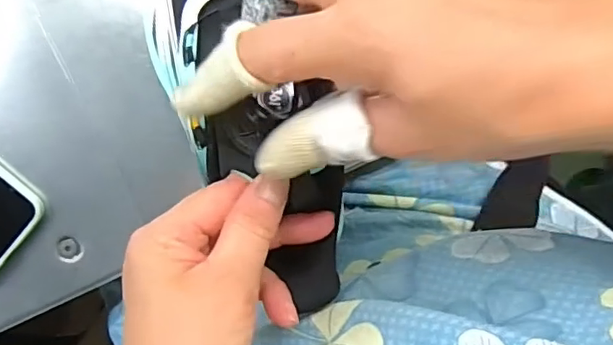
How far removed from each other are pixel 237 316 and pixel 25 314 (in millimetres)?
203

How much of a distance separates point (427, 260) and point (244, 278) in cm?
10.7

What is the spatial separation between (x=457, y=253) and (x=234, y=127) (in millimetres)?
125

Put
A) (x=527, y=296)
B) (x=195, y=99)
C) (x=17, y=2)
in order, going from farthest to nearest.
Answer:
(x=17, y=2), (x=527, y=296), (x=195, y=99)

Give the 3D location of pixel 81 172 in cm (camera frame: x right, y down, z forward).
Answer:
(-14.3, 0.0, 33.5)

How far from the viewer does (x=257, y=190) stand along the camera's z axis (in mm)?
235

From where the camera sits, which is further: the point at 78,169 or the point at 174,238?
the point at 78,169

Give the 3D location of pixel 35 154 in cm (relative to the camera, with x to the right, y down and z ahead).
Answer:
(-17.3, -1.2, 33.4)

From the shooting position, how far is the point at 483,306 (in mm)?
250

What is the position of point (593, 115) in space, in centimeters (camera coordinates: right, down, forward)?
(7.8, -1.5, 16.9)

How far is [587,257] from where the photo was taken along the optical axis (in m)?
0.267

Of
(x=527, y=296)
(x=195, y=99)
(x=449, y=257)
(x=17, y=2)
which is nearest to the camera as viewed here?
(x=195, y=99)

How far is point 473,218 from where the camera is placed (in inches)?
13.45

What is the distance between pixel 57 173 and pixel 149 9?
117 millimetres

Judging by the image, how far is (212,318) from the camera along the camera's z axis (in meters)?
0.202

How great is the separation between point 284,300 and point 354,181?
0.450ft

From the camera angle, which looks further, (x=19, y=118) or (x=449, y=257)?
(x=19, y=118)

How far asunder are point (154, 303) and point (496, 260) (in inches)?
6.26

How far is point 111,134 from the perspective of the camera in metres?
0.331

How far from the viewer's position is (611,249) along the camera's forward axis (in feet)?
0.922

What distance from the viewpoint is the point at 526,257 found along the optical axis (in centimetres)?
26.9

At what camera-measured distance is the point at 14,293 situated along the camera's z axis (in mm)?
338
